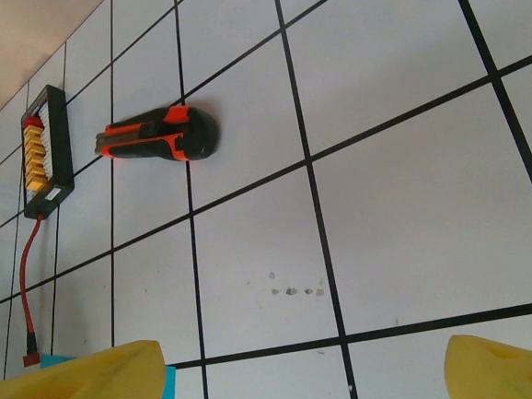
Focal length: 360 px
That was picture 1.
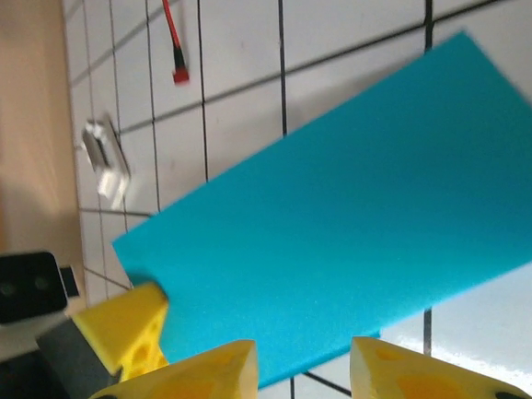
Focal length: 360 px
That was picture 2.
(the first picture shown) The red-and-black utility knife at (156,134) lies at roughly 272mm from the camera.
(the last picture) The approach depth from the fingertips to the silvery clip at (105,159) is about 371mm.
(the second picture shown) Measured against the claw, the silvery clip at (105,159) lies left.
